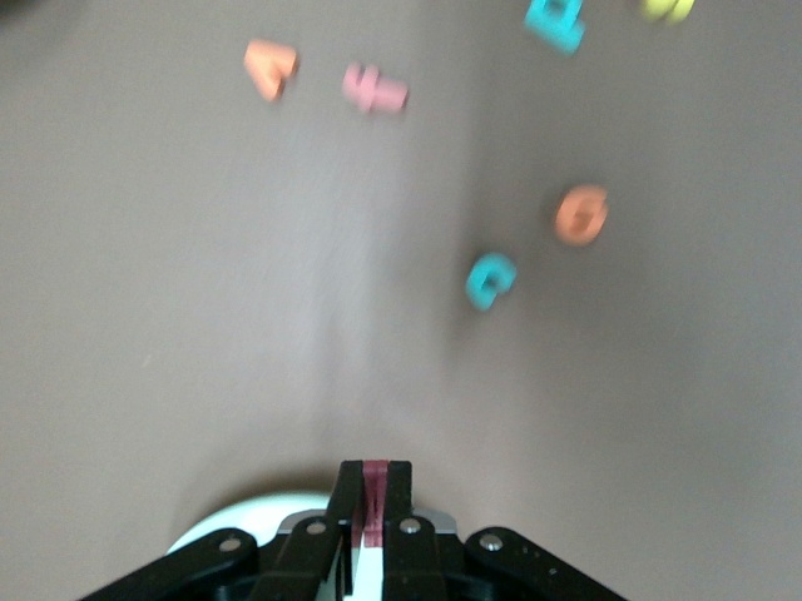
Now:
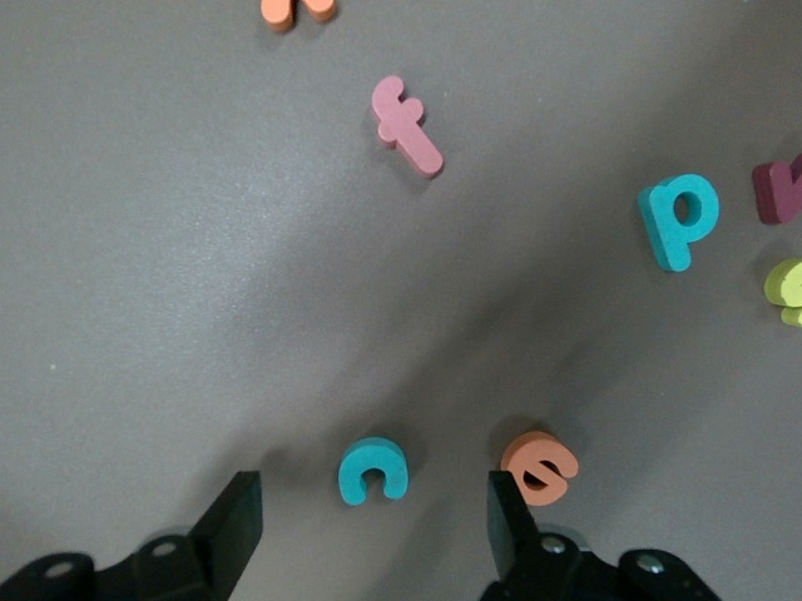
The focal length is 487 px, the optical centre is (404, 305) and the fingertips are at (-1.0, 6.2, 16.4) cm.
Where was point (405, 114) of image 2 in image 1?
[370, 78]
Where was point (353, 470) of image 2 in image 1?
[476, 285]
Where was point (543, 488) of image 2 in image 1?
[592, 218]
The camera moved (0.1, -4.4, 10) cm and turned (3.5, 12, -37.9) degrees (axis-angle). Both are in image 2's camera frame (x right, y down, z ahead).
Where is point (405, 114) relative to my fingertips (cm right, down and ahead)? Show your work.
Same point in image 1: (370, 78)
Lens distortion: small
Corrected for the turn = (370, 78) rotated by (-3.5, -12, 37.9) degrees = (411, 105)
Shift in y = 105 - 114 = -9 px, too small to triangulate
Depth ≈ 15.5 cm
Right of the camera = (x - centre x) * depth / focal length = (405 - 404) * 15.5 / 487 = 0.0 cm
Down from the camera = (y - centre y) * depth / focal length = (114 - 305) * 15.5 / 487 = -6.1 cm
Offset = (right, down, depth) - fingertips = (0.0, -6.1, 15.5) - (-1.0, 6.2, 16.4) = (1.0, -12.3, -0.9) cm
Between the fingers? no
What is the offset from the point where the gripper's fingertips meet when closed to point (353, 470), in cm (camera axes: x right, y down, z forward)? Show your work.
Same point in image 1: (476, 285)
Lens distortion: small
Corrected for the turn = (476, 285) rotated by (-3.5, -12, 37.9) degrees = (368, 328)
Shift in y = 328 - 470 = -142 px
Pixels from centre = 328 - 305 = 23 px
Depth = (focal length * move down - pixels from centre * move ahead) / shift = (487 * (-4.4) - 23 * 10) / (-142) = (-2142.8 - 230) / (-142) = -2372.8 / (-142) = 16.7 cm
Right of the camera = (x - centre x) * depth / focal length = (353 - 404) * 16.7 / 487 = -1.7 cm
Down from the camera = (y - centre y) * depth / focal length = (470 - 305) * 16.7 / 487 = 5.7 cm
Offset = (right, down, depth) - fingertips = (-1.7, 5.7, 16.7) - (-1.0, 6.2, 16.4) = (-0.7, -0.5, 0.3) cm
Between the fingers? yes
